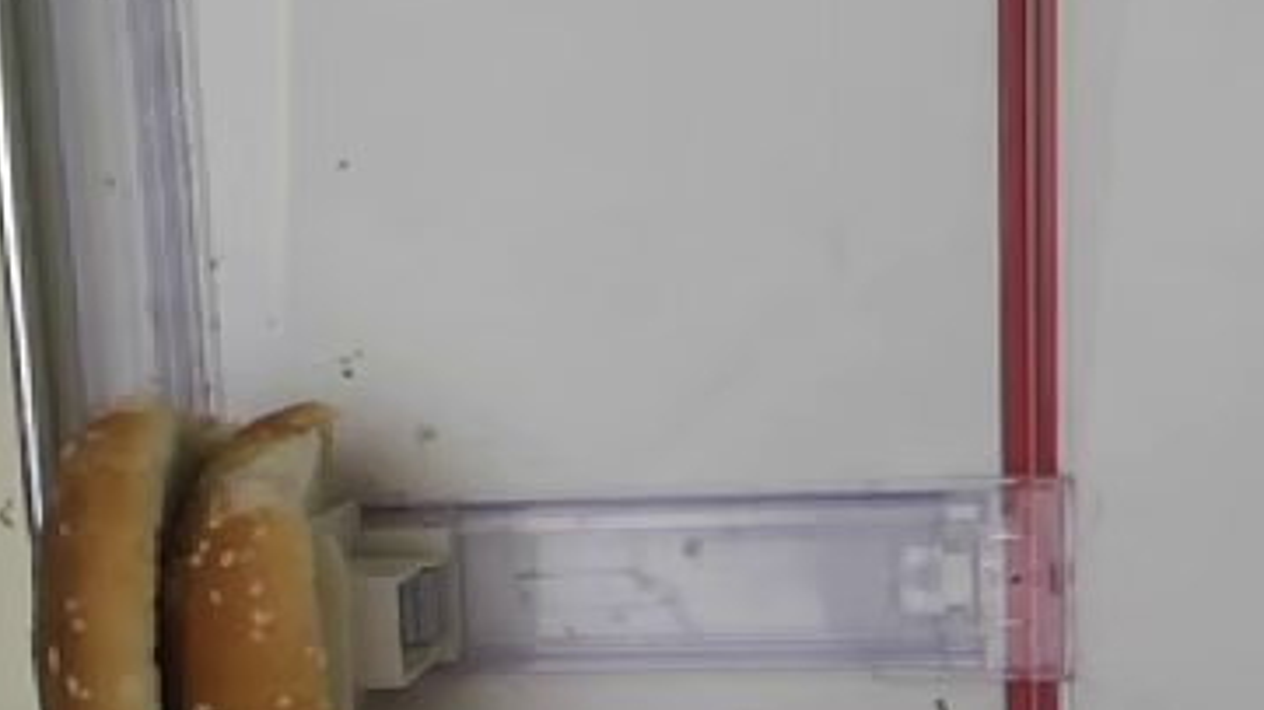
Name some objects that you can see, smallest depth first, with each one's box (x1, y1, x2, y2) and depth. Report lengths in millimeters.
white plastic block: [312, 504, 462, 689], 302 mm
clear plastic rail: [368, 479, 1068, 679], 321 mm

